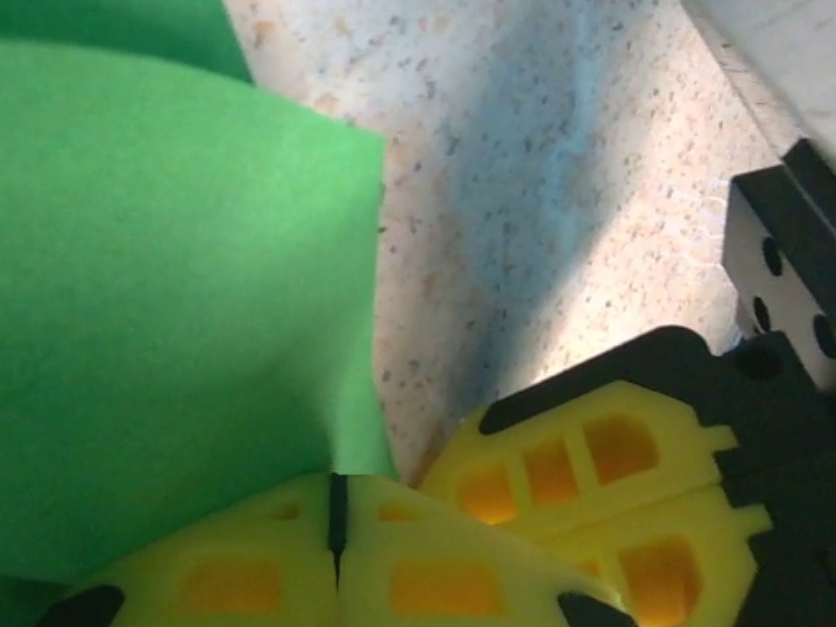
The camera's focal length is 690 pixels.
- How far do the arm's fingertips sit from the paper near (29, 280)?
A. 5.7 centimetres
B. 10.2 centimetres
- A.
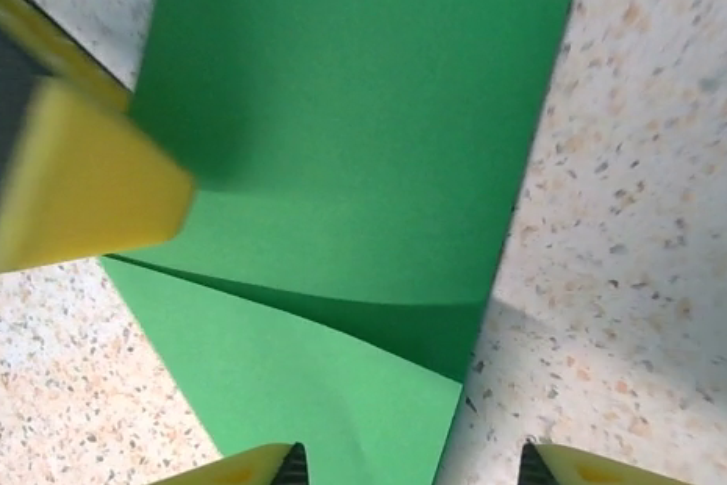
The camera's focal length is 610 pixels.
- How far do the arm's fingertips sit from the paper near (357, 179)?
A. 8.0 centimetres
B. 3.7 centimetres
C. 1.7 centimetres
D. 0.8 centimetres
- A.
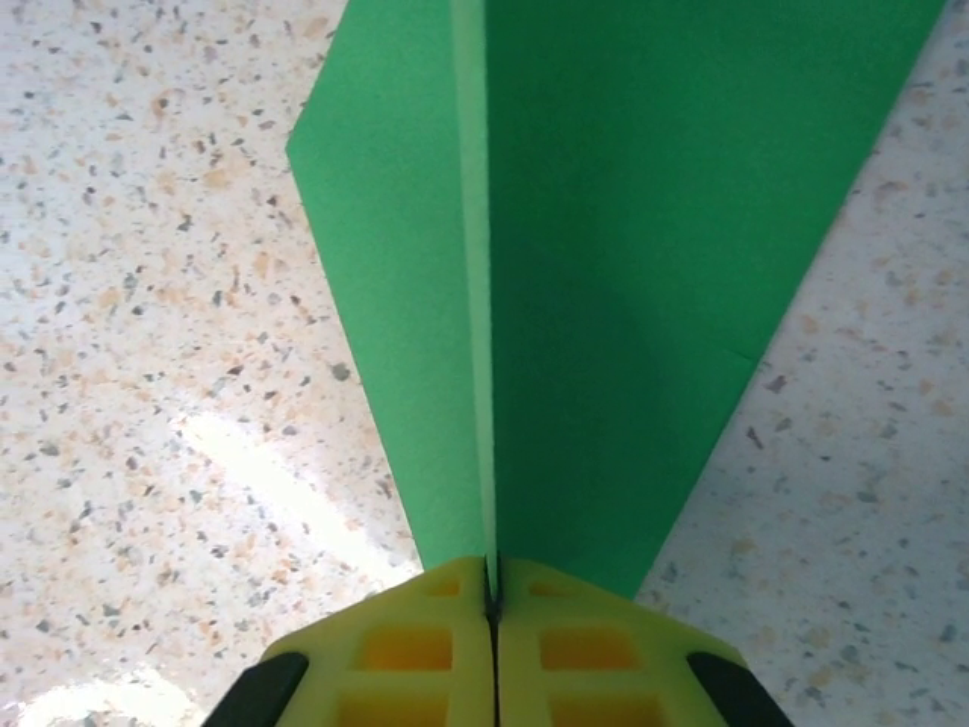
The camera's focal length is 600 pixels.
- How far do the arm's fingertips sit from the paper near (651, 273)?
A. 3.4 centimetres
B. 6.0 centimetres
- B.
